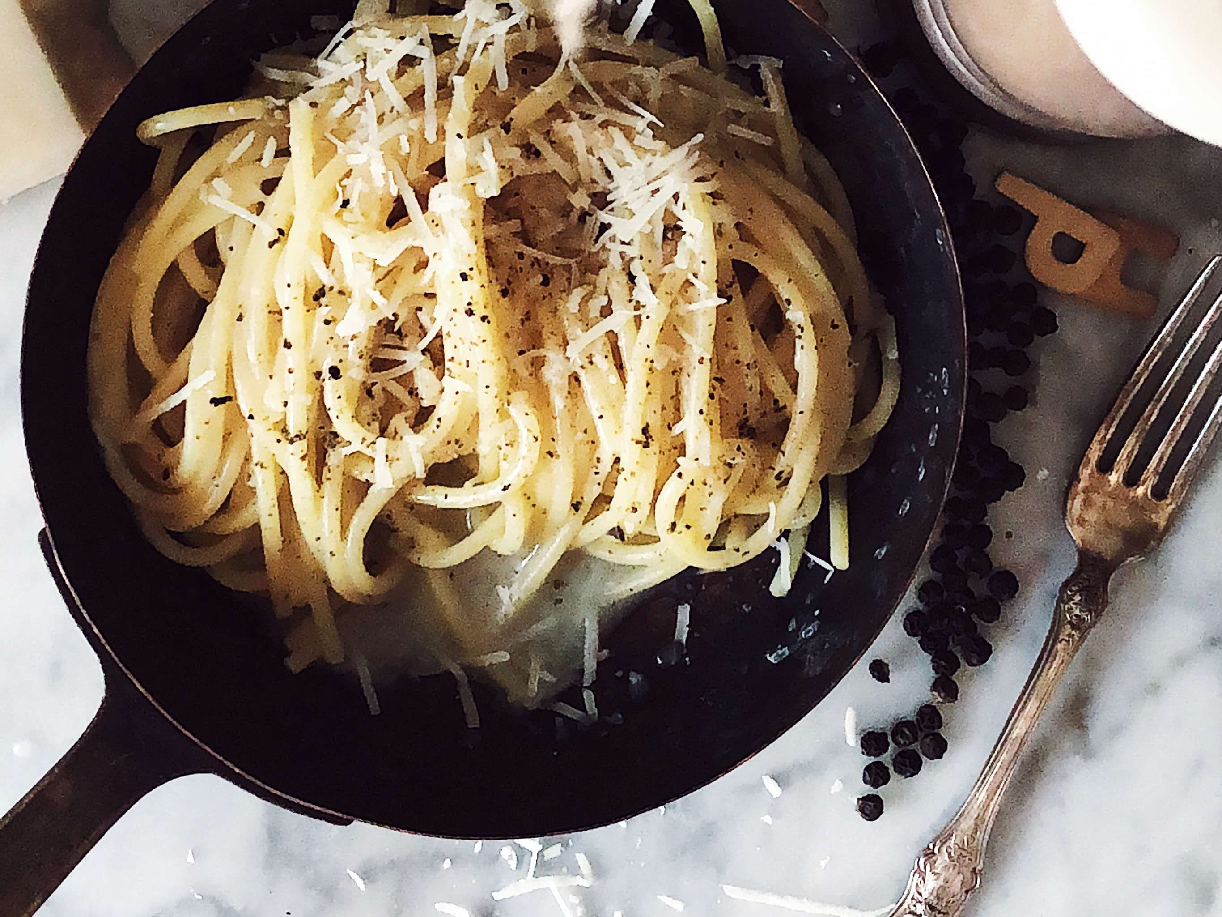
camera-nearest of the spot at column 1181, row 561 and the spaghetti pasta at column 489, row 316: spaghetti pasta at column 489, row 316
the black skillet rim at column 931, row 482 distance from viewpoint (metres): 0.43
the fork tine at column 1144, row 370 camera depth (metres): 0.47
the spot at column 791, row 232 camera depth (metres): 0.44
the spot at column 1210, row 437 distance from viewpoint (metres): 0.47
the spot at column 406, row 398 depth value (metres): 0.44
